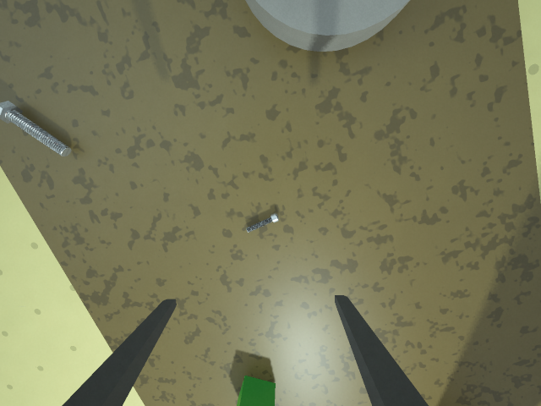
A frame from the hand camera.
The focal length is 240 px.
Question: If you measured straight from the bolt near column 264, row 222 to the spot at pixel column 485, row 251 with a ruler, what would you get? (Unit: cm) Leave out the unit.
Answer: 16.0

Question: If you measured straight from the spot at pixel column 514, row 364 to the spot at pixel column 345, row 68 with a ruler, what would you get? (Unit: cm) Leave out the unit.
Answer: 26.5

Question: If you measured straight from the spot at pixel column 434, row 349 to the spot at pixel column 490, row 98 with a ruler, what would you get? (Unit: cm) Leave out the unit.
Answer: 18.9

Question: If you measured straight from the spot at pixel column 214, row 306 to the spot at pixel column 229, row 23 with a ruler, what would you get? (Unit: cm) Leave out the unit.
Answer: 20.2

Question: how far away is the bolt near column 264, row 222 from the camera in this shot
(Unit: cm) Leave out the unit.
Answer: 17.5

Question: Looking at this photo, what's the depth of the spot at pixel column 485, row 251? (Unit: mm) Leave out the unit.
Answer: 175

